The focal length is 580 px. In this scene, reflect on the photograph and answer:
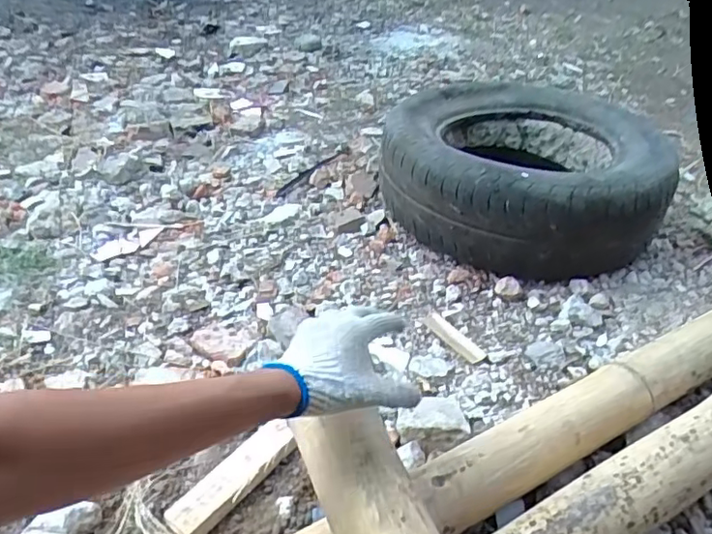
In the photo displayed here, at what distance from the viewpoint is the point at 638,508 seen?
0.661 metres

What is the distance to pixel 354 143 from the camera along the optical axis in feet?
5.221

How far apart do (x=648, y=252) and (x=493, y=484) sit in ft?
2.488

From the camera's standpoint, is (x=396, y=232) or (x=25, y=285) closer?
(x=25, y=285)

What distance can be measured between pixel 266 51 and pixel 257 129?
0.610m

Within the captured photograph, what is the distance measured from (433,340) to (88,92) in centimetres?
127.9

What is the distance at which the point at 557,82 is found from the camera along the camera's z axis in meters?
2.085

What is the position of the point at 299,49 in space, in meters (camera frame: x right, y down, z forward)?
(-0.218, -0.835, 2.247)

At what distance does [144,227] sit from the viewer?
1.220 m

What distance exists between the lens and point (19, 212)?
1.229m

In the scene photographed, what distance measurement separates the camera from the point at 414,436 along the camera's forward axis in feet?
2.659

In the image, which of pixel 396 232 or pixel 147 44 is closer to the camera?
pixel 396 232

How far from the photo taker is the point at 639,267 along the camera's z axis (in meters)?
1.186

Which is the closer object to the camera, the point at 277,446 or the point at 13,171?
the point at 277,446

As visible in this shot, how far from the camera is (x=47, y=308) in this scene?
104.1 centimetres

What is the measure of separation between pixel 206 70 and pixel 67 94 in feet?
1.505

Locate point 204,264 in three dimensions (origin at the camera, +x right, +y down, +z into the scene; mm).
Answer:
(-296, -5, 1142)

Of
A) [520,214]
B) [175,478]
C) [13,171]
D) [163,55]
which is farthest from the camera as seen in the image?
[163,55]

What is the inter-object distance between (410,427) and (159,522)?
0.346 metres

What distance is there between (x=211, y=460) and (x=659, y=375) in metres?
0.635

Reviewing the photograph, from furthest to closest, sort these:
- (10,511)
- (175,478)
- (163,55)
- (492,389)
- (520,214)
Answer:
1. (163,55)
2. (520,214)
3. (492,389)
4. (175,478)
5. (10,511)

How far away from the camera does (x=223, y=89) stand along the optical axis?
1.844 m

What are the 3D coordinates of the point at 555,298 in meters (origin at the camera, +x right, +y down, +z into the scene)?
(0.380, 0.060, 1.111)
